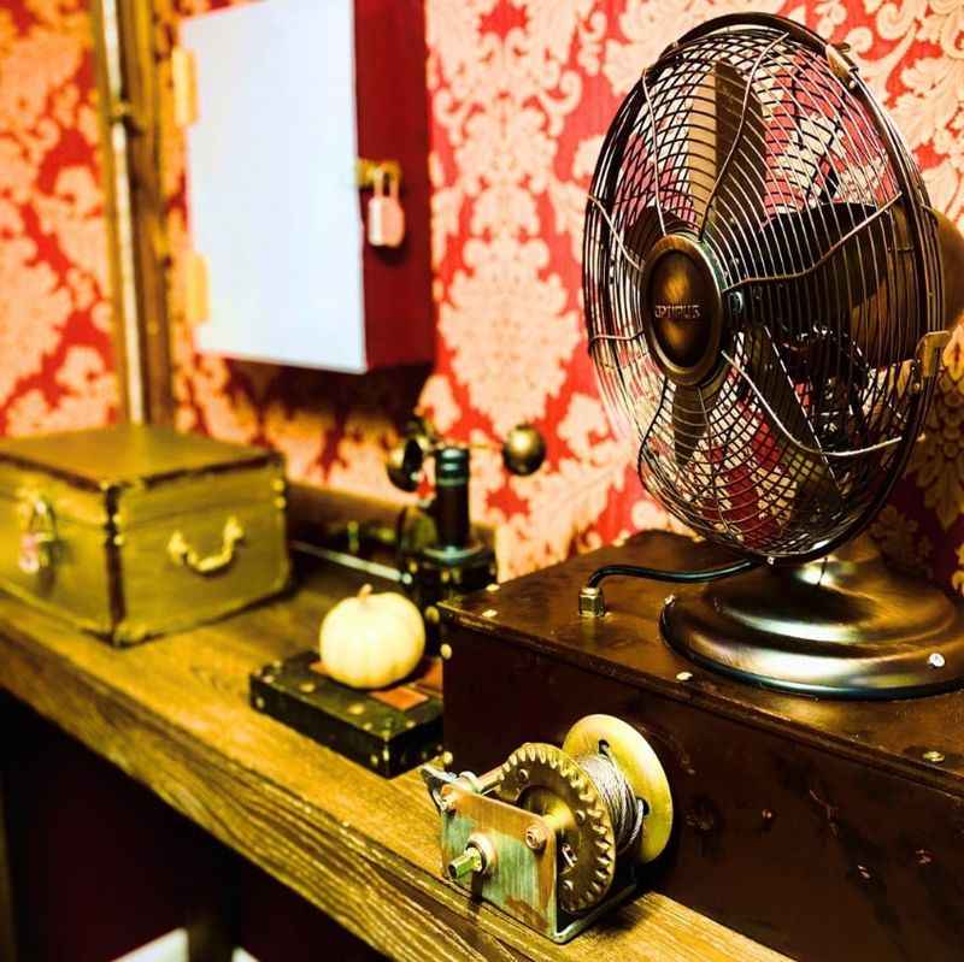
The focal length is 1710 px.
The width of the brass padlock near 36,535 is 0.04 meters.
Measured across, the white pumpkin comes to 0.09 meters.
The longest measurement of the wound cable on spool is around 0.06 meters.
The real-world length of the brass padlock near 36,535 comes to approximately 0.08 meters.
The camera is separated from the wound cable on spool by 1.11 meters.
